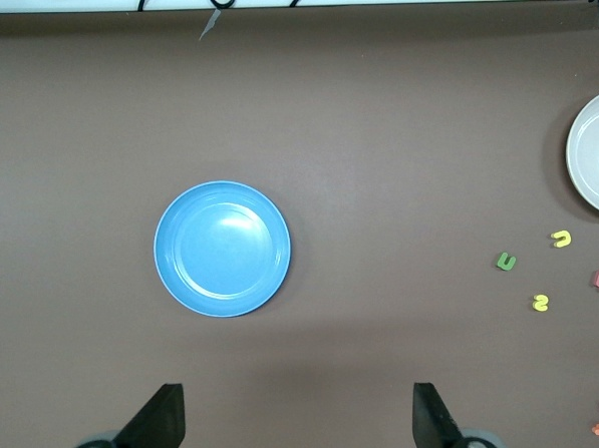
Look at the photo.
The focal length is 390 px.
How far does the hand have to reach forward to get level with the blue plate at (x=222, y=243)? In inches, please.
approximately 16.4 inches
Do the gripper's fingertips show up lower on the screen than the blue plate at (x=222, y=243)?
yes
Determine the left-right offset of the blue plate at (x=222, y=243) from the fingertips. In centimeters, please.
left: 14.2 centimeters
